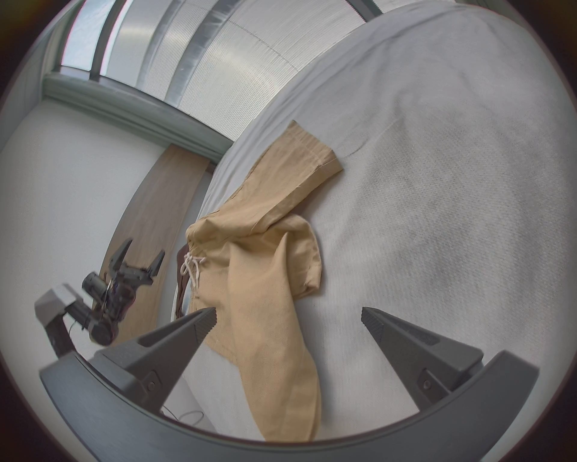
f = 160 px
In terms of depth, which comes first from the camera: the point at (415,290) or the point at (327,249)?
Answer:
the point at (415,290)
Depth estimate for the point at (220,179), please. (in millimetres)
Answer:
781 mm
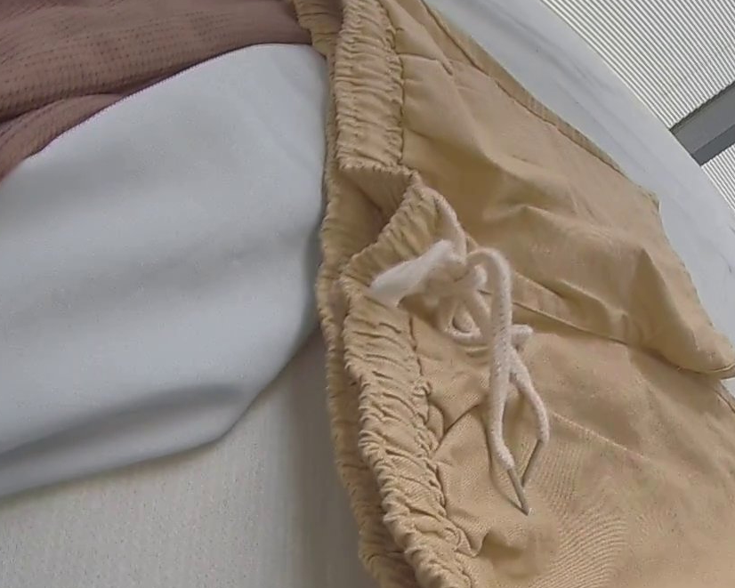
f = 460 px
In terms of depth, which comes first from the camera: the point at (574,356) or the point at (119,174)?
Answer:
the point at (119,174)
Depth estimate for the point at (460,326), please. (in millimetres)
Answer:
160 mm
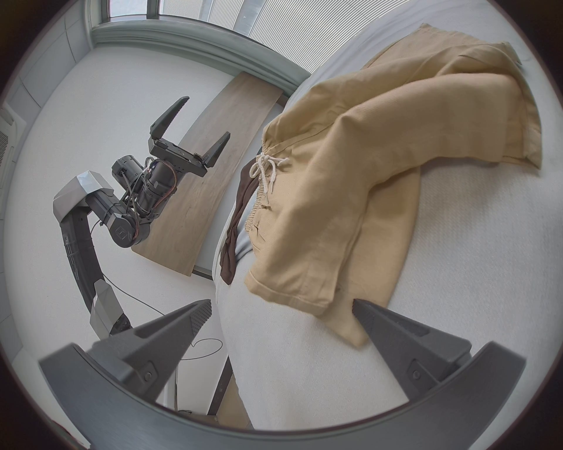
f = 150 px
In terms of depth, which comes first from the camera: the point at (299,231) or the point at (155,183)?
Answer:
the point at (299,231)
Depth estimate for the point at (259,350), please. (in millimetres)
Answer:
159 mm
